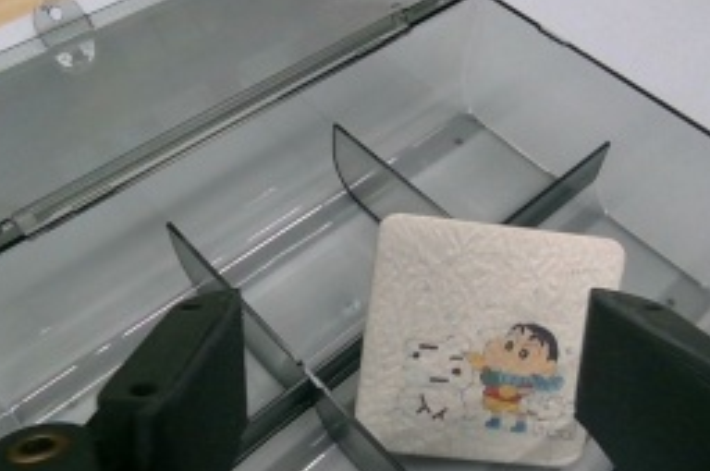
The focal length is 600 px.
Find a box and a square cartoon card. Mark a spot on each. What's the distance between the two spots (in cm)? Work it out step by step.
Box: pixel (181, 150), depth ≈ 15.0 cm
Square cartoon card: pixel (481, 286), depth ≈ 13.8 cm
Offset in the image plane ≈ 8.0 cm
Depth offset = 15.0 - 13.8 = 1.2 cm
Straight-line distance = √(offset in the image plane² + depth offset²) = √(8.0² + 1.2²) = 8.1 cm
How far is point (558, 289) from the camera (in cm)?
13.9
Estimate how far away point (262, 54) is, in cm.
23.7
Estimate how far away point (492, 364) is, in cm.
14.3
